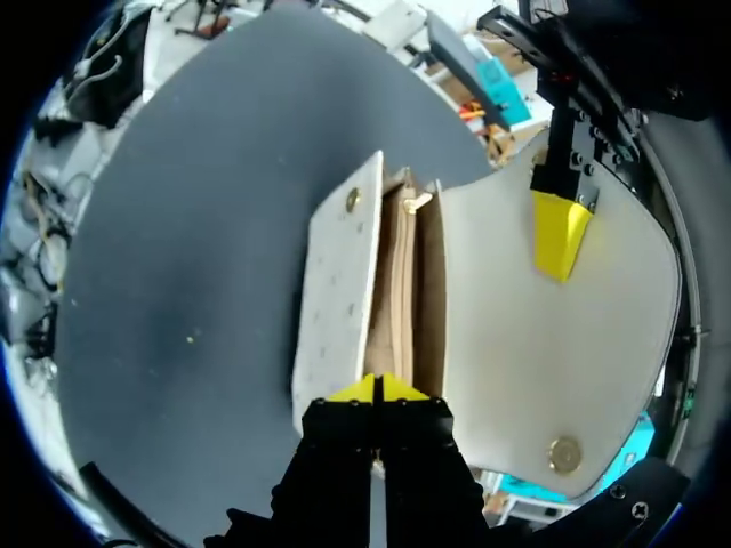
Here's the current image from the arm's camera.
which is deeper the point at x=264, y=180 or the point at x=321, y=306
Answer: The point at x=264, y=180
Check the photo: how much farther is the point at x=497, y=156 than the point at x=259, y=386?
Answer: 96.3 inches
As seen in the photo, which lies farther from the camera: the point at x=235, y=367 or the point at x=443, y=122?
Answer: The point at x=443, y=122
